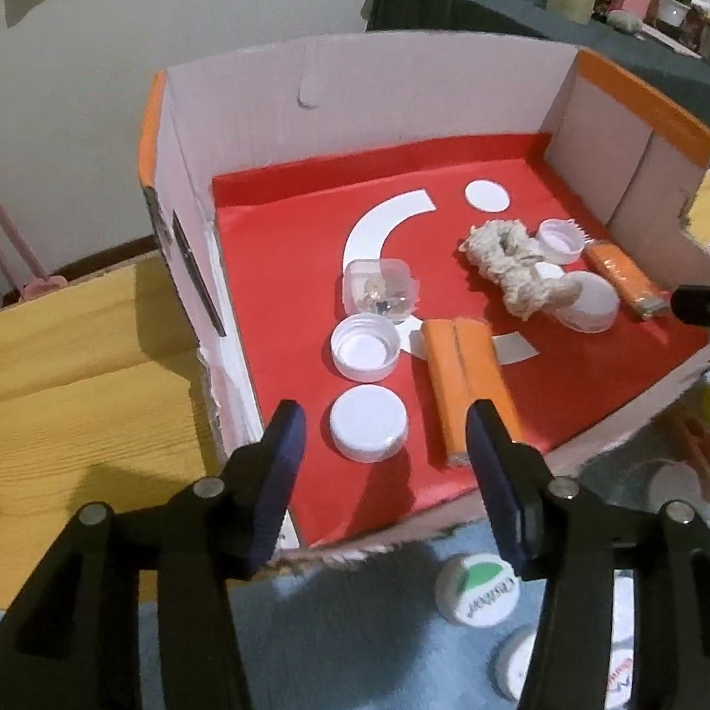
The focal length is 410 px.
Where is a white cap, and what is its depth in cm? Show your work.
Position in the image: (367, 419)
Edges: (363, 385), (374, 462)
Size in pixels = sqrt((374 - 363)^2 + (462 - 385)^2) = 78 px
Real size ≈ 3.2 cm
Depth = focal length * real size / size in pixels = 410 * 3.2 / 78 = 16.8 cm
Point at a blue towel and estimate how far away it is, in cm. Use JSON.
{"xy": [329, 640], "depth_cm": 12.0}
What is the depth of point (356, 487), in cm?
15.9
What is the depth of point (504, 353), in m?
0.20
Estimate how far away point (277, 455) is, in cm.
9.2
